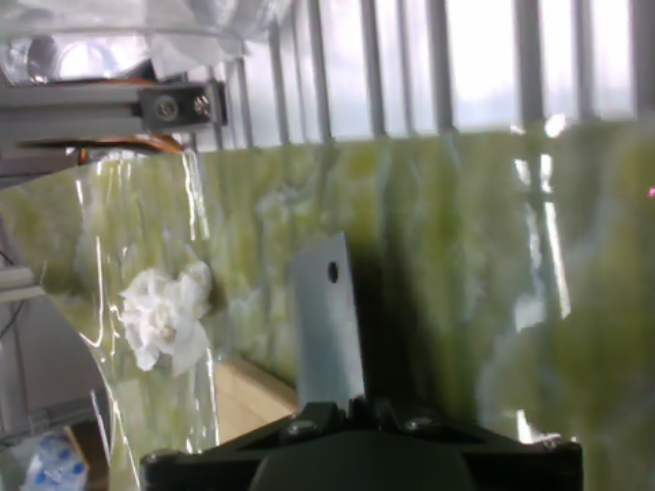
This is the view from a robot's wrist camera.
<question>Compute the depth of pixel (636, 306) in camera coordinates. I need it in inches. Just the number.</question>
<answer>7.0</answer>
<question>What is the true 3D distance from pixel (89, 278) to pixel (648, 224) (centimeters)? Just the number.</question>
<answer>57.1</answer>
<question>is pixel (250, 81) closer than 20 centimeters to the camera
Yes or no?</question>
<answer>no</answer>
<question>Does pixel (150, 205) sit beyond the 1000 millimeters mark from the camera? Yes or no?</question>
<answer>no</answer>
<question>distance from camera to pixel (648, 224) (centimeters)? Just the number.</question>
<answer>17.0</answer>
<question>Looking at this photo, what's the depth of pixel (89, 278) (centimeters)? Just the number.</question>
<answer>63.6</answer>
